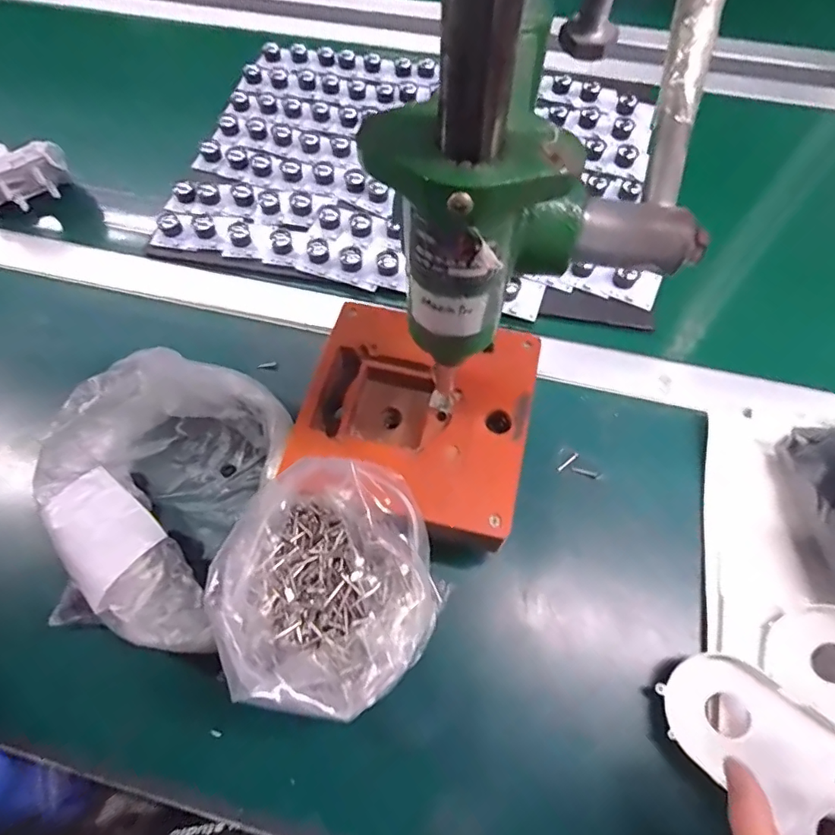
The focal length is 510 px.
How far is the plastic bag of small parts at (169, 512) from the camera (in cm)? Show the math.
Edge pixels: (211, 364), (120, 638)
Physical span ≈ 20.8 cm
Span in pixels = √((211 − 120)² + (638 − 364)²) = 289 px
Distance = focal length × physical span / span in pixels = 510 × 20.8 / 289 = 36.7 cm
